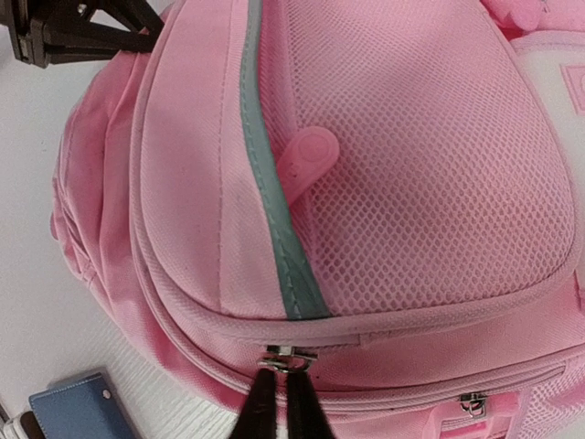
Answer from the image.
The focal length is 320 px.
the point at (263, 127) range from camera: 105 millimeters
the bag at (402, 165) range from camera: 100 millimeters
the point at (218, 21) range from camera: 129 millimeters
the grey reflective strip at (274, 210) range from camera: 96 millimeters
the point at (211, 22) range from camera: 130 millimeters
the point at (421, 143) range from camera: 100 millimeters
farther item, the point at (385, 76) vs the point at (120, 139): the point at (120, 139)
